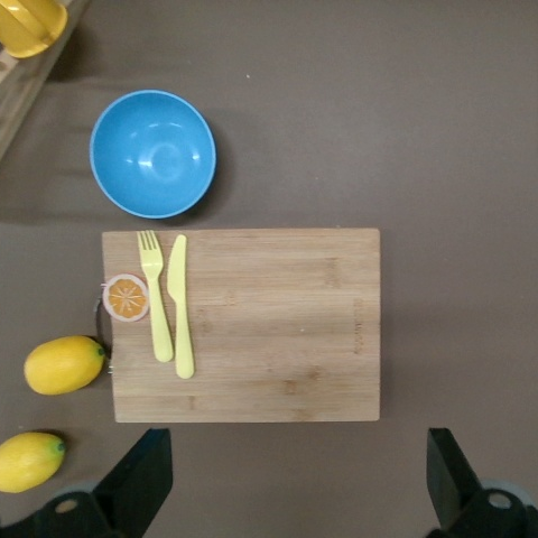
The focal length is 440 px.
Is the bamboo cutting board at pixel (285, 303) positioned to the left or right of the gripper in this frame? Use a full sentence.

Aligning the TCP with the bamboo cutting board requires a shift to the left.

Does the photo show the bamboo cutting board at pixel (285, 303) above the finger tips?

Yes.

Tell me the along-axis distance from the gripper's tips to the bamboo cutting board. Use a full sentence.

Along where the gripper points, the separation between its tips and the bamboo cutting board is 36 centimetres.

